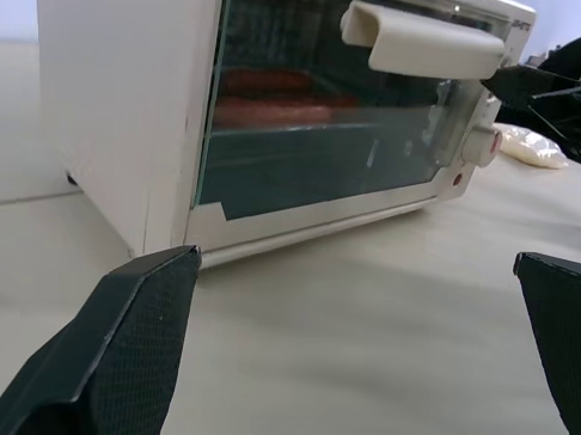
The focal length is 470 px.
The depth at pixel [173, 307] is 8.7 cm.
A string stretched from pixel [476, 147] to the red dial at [470, 149] would measure 0.6 cm.
Comparing how far pixel [167, 198] and pixel [476, 147] are from the camera, the nearer is pixel [167, 198].
Measured from the camera, the red dial at [470, 149] is 37.8 cm away.
Pixel [401, 183] lies at a distance from pixel [173, 307] of about 29.5 cm.
The estimated depth of pixel [401, 183] from the camera is 35.8 cm.
The estimated depth of pixel [447, 43] from the camera is 25.2 cm.
The 3D distance between pixel [167, 198] and pixel [63, 169] comes to 18.0 cm.
